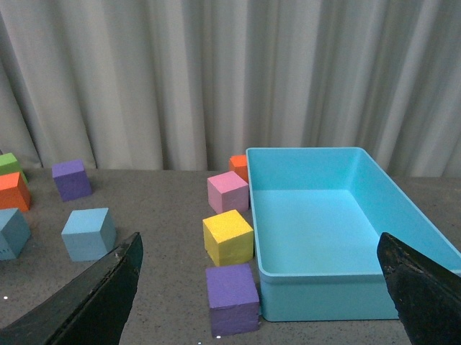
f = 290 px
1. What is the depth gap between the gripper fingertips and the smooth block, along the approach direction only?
around 25.3 centimetres
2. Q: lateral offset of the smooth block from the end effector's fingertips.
left: 22.5 centimetres
